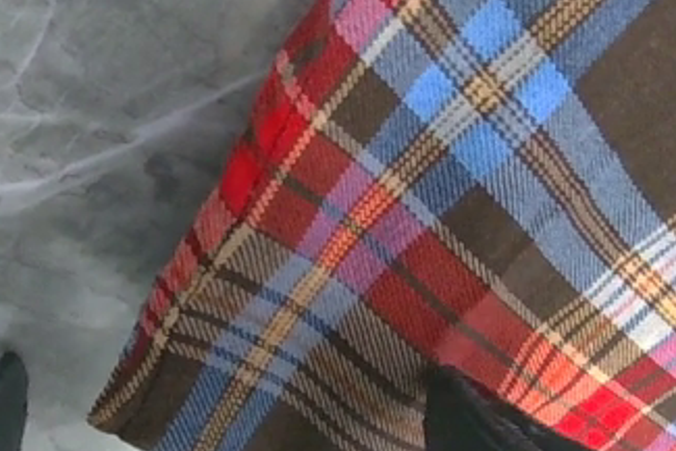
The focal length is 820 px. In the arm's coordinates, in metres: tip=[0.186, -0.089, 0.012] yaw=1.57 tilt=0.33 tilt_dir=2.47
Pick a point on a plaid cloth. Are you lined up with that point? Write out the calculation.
Plaid cloth: pixel (577, 150)
Spot straight below the gripper: (220, 376)
Error right in the image: about 0.062 m
Error up in the image: about 0.039 m
Image right, in the arm's axes = (cos(yaw), sin(yaw)) = (cos(1.57), sin(1.57)) = (0.001, 1.000)
Image up, in the arm's axes = (-sin(yaw), cos(yaw)) = (-1.000, 0.001)
Move = error right * image right + error up * image up = 0.062 * (0.001, 1.000) + 0.039 * (-1.000, 0.001) = (-0.039, 0.062) m
Goal = tip + move = (0.186, -0.089) + (-0.039, 0.062) = (0.147, -0.027) m
Length of the move = sqrt((-0.039)^2 + 0.062^2) = 0.073 m
Lined up (within 0.02 m)? 0.073 >= 0.02, so no
